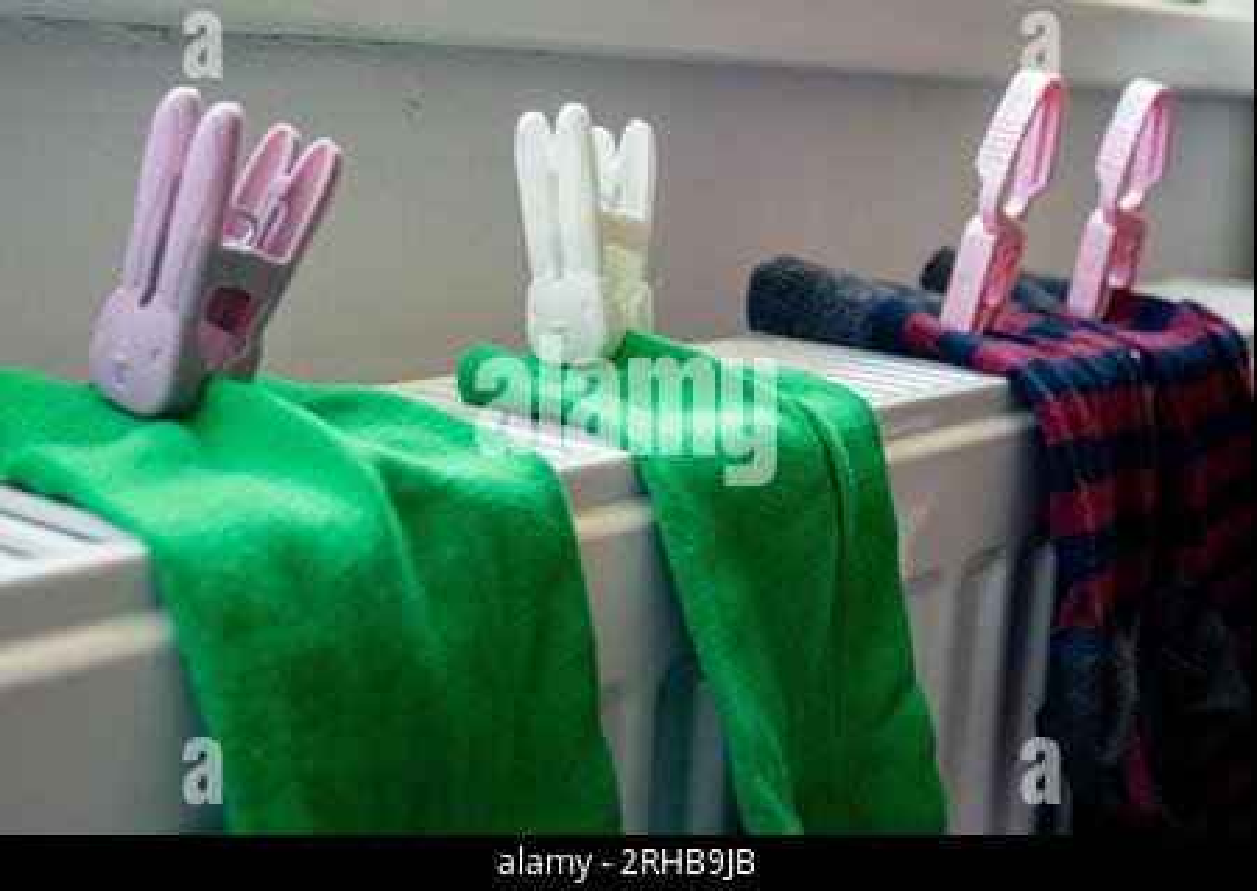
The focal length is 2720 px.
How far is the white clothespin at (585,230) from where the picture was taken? 79.3 cm
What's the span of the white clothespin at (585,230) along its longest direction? 7.4 cm
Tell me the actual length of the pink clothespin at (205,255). 8.2 cm
